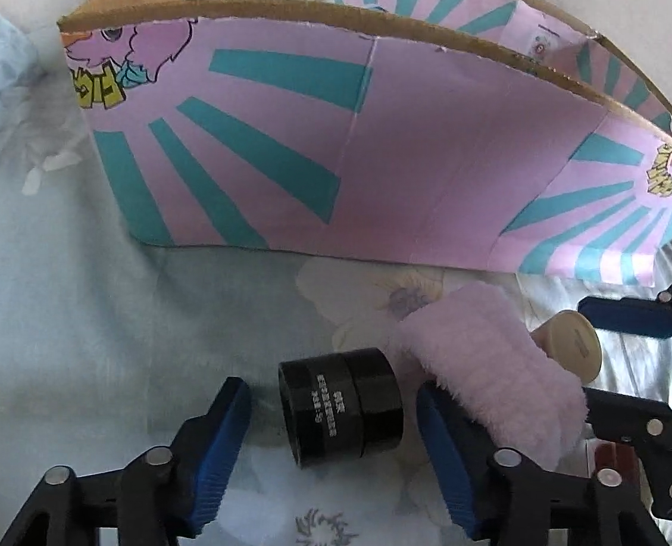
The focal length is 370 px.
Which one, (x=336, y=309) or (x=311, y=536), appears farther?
(x=336, y=309)

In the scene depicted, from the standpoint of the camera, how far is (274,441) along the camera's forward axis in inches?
4.53

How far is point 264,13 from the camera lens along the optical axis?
7.3 cm

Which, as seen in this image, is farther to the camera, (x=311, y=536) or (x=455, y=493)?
(x=311, y=536)

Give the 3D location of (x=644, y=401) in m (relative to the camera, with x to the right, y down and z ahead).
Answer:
(0.112, 0.043, 0.091)

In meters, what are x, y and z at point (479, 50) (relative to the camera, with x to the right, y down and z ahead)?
(0.039, -0.062, 0.081)

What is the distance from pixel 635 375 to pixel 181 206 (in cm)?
24.3

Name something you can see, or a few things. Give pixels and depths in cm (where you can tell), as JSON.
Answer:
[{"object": "floral cloth", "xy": [6, 317]}, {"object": "black jar", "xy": [341, 407], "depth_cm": 9.7}]

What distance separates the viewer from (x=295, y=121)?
0.102 meters

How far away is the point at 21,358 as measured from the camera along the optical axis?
0.350 feet

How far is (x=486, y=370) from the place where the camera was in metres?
0.100

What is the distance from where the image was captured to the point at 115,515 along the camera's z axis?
0.194 ft

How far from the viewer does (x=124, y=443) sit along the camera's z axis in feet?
0.341

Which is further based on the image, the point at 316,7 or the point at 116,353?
the point at 116,353

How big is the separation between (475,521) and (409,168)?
0.343 feet

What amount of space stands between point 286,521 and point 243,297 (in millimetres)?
85

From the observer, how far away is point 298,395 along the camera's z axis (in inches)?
3.86

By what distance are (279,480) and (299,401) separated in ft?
0.121
